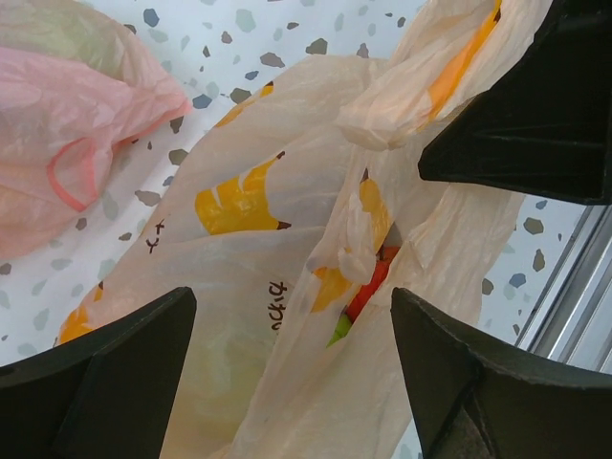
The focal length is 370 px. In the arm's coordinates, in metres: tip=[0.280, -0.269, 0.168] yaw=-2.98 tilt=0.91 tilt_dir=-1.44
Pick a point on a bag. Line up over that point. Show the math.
Bag: at (83, 90)
Going straight down, the gripper lands at: (289, 276)
Offset right in the image ~ -0.120 m
Offset up in the image ~ 0.110 m
Image right, in the arm's axes = (cos(yaw), sin(yaw)) = (cos(-2.98), sin(-2.98)) = (-0.987, -0.161)
Image up, in the arm's axes = (-sin(yaw), cos(yaw)) = (0.161, -0.987)
Move = offset right * image right + offset up * image up = -0.120 * (-0.987, -0.161) + 0.110 * (0.161, -0.987) = (0.136, -0.089) m
Target = tip + move = (0.280, -0.269) + (0.136, -0.089) = (0.416, -0.358) m
Length of the move = sqrt(0.136**2 + (-0.089)**2) = 0.163 m
Lined up already (within 0.02 m)? 0.163 >= 0.02, so no
